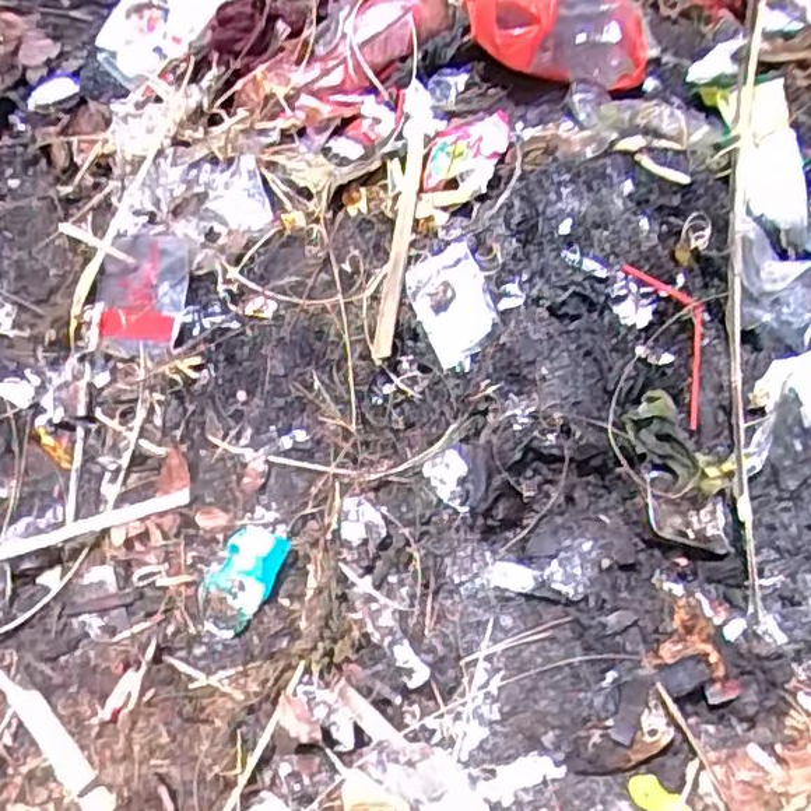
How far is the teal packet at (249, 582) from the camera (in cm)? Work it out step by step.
Opposite edges: (274, 531), (206, 631)
Real size ≈ 13.1 cm
Size in the image = √((274 - 206)² + (631 - 531)²) = 121 px
Focal length ≈ 840 px
Distance = focal length × real size / size in the image = 840 × 13.1 / 121 = 90.9 cm
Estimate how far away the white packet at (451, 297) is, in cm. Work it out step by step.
Opposite edges: (428, 256), (478, 350)
Real size ≈ 12.3 cm
Size in the image = √((478 - 428)² + (350 - 256)²) = 106 px
Distance = focal length × real size / size in the image = 840 × 12.3 / 106 = 97.5 cm
